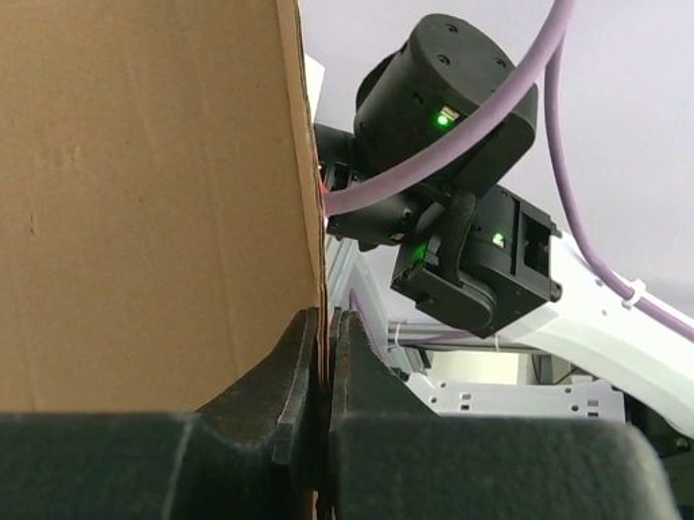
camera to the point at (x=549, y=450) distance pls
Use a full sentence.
Looking through the camera, the point at (x=549, y=450) is about 32 mm away.
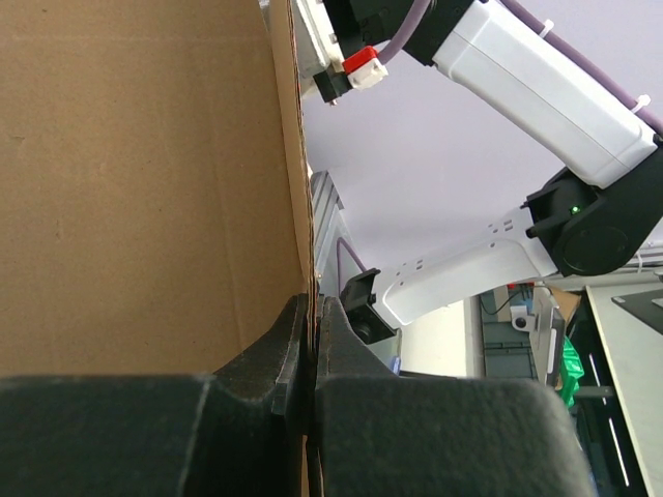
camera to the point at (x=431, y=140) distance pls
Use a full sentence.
Looking through the camera, the point at (x=431, y=140) is about 672 mm away.
